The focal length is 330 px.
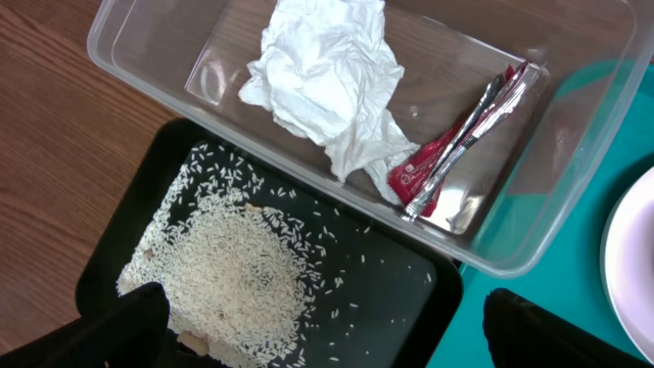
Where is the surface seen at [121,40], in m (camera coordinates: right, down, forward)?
(-0.149, -0.104, 0.236)

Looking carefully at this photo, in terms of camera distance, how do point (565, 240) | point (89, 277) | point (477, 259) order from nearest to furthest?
point (477, 259), point (565, 240), point (89, 277)

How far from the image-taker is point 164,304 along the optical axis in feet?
0.310

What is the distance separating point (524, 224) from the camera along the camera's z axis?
199mm

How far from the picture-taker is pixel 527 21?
280mm

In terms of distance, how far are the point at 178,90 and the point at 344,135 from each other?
168 mm

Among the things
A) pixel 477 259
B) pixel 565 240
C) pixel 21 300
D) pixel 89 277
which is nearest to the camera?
pixel 477 259

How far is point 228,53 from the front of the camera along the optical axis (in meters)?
0.313

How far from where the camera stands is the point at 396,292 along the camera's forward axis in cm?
27.9

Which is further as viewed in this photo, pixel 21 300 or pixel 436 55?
pixel 21 300

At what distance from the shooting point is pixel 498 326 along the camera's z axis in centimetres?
8.9

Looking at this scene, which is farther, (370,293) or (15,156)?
(15,156)

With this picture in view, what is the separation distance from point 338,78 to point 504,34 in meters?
0.150

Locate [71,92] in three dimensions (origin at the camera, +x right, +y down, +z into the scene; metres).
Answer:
(-0.264, -0.095, 0.337)

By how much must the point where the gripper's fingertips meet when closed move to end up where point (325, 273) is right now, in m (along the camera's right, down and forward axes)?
(-0.001, 0.042, 0.192)

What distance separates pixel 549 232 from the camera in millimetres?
176

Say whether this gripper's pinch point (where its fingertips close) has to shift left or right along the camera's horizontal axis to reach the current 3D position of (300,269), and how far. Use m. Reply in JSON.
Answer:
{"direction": "left", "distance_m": 0.023}

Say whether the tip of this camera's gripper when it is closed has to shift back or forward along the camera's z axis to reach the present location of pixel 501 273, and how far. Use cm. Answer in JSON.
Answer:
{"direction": "forward", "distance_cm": 8.2}

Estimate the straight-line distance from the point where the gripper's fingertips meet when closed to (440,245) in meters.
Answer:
0.112

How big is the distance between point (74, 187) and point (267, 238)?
208 mm

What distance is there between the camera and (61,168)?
33.2 centimetres

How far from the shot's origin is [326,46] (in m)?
0.277

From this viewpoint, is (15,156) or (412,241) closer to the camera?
(412,241)

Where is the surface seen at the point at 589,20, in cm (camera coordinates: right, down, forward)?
(17.4, -10.9, 21.9)

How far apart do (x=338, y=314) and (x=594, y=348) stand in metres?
0.239

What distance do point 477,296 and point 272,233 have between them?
0.180 metres

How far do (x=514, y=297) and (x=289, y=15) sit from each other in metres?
0.289
